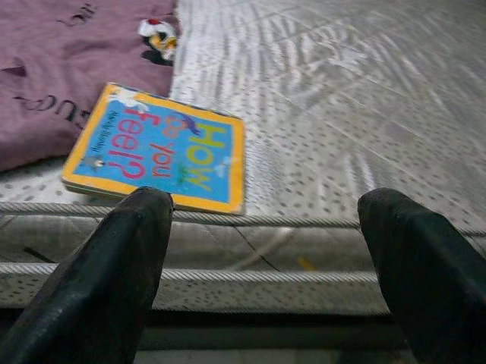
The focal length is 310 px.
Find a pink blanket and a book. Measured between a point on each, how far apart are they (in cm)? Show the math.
Pink blanket: pixel (63, 47), depth ≈ 47.1 cm
Book: pixel (140, 139), depth ≈ 37.3 cm
Difference in the image plane ≈ 21.6 cm
Depth difference = 47.1 - 37.3 = 9.8 cm
Total distance = √(difference in the image plane² + depth difference²) = √(21.6² + 9.8²) = 23.7 cm
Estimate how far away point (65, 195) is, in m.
0.337
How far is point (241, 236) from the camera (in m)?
0.349
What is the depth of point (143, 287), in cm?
7.7
